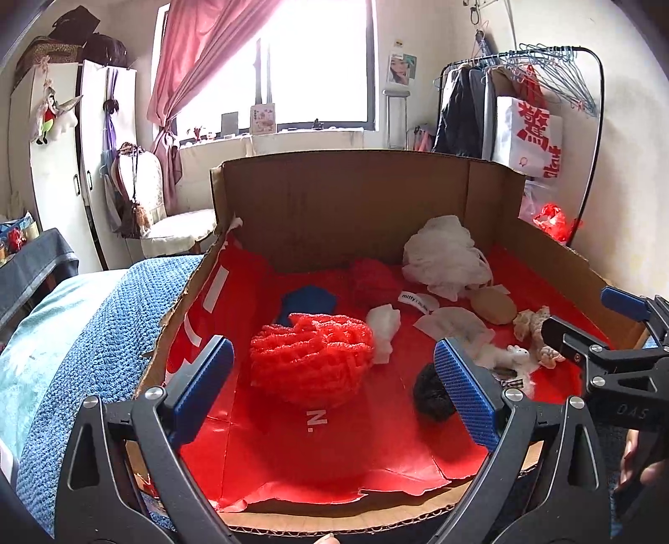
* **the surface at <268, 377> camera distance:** 14 cm
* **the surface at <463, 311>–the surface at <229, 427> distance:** 21 cm
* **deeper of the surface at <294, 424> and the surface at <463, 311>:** the surface at <463, 311>
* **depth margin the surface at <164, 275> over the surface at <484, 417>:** 24 cm
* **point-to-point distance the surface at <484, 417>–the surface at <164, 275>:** 37 cm
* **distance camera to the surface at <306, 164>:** 24 cm
